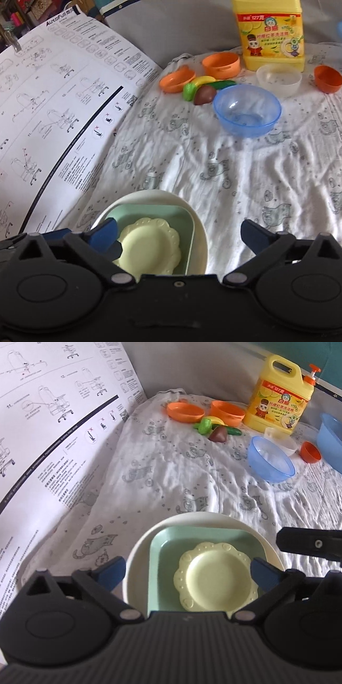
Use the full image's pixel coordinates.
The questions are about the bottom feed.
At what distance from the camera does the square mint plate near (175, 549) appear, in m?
about 0.226 metres

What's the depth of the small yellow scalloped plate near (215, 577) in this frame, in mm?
about 209 millimetres

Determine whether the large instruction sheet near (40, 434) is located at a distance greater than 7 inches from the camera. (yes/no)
yes

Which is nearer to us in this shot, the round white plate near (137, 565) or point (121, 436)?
the round white plate near (137, 565)

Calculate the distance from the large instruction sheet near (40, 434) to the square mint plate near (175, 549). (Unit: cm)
about 26.9 centimetres

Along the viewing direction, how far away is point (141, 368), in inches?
about 20.9 inches

